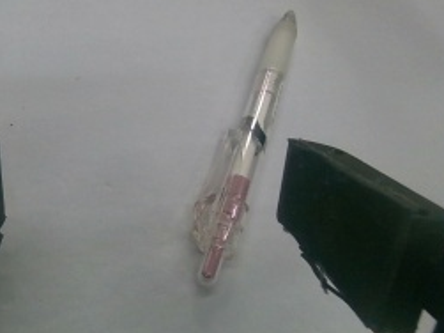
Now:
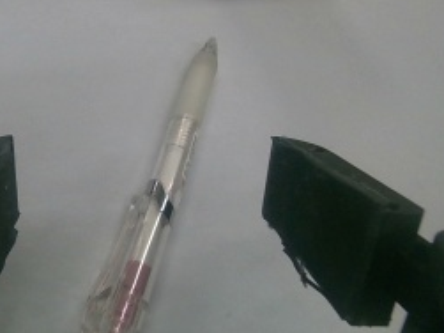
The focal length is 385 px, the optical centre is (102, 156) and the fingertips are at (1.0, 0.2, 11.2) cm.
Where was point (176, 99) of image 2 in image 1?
[259, 59]
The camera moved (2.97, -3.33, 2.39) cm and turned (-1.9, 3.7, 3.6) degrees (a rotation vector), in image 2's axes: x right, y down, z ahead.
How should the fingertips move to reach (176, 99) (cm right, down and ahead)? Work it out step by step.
Same point in image 1: (259, 59)
Lens distortion: small
Corrected for the turn = (259, 59) rotated by (1.9, -3.7, -3.6) degrees = (225, 39)
Shift in y = 39 − 99 = -60 px
Pixels from centre = 39 − 156 = -117 px
Depth = (focal length × move down − pixels from centre × move ahead) ÷ shift = (385 × (-3.33) − (-117) × 2.39) ÷ (-60) = (-1282.05 − (-279.63)) ÷ (-60) = -1002.42 ÷ (-60) = 16.7 cm
Right of the camera = (x − centre x) × depth ÷ focal length = (176 − 102) × 16.7 ÷ 385 = 3.2 cm
Down from the camera = (y − centre y) × depth ÷ focal length = (99 − 156) × 16.7 ÷ 385 = -2.5 cm
Offset = (right, down, depth) − fingertips = (3.2, -2.5, 16.7) − (1.0, 0.2, 11.2) = (2.2, -2.7, 5.5) cm
Between the fingers? no
